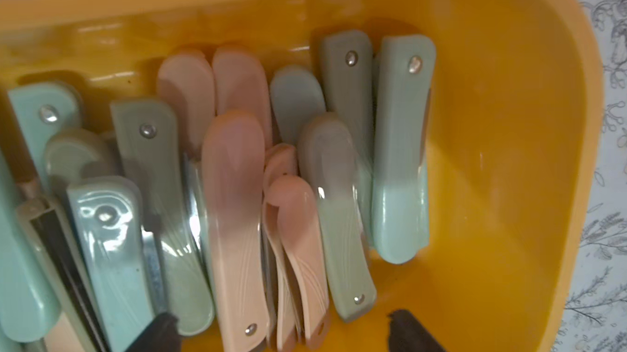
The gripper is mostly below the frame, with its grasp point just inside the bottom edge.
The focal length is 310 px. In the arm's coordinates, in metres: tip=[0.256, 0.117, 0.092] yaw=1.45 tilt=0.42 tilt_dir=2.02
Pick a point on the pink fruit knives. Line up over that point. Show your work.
Pink fruit knives: pixel (233, 219)
Where the gripper would land: (250, 264)
Gap right in the image: about -0.007 m
Gap up in the image: about 0.020 m
Image right, in the arm's axes = (cos(yaw), sin(yaw)) = (cos(1.45), sin(1.45)) = (0.121, 0.993)
Image up, in the arm's axes = (-sin(yaw), cos(yaw)) = (-0.993, 0.121)
Move = gap right * image right + gap up * image up = -0.007 * (0.121, 0.993) + 0.020 * (-0.993, 0.121) = (-0.021, -0.005) m
Target = tip + move = (0.256, 0.117) + (-0.021, -0.005) = (0.235, 0.112) m
Length of the move = sqrt((-0.021)^2 + (-0.005)^2) = 0.022 m
Lined up to begin with (within 0.02 m)? 0.022 >= 0.02, so no
